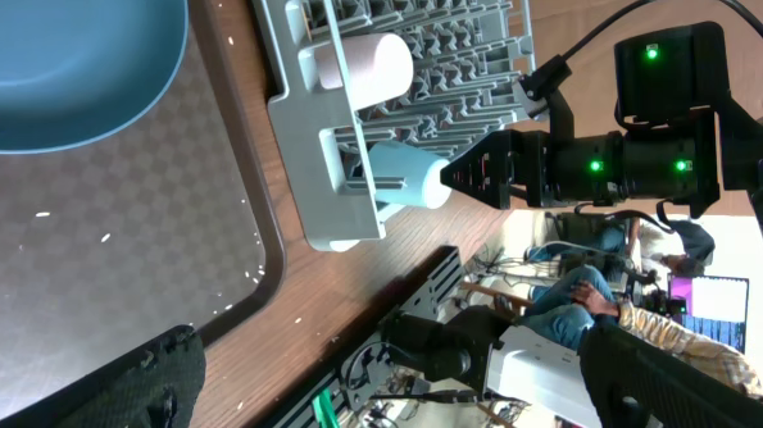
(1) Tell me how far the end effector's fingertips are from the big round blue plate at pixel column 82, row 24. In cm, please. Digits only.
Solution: 31.2
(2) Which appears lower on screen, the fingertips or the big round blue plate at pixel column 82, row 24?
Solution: the fingertips
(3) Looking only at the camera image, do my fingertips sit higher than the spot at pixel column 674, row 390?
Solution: yes
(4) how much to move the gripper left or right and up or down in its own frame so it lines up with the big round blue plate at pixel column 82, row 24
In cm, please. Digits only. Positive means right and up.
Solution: -20.6, 5.5
